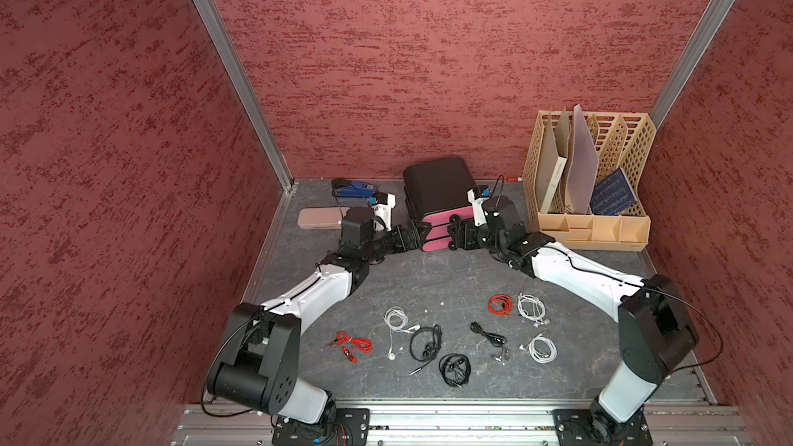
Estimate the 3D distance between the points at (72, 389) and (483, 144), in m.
1.07
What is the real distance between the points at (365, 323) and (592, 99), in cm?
90.4
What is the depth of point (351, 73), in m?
0.96
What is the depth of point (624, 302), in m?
0.48
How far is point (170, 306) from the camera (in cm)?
72.6
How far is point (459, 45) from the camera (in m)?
0.89
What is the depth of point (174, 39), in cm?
74.7
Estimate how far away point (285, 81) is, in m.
0.97
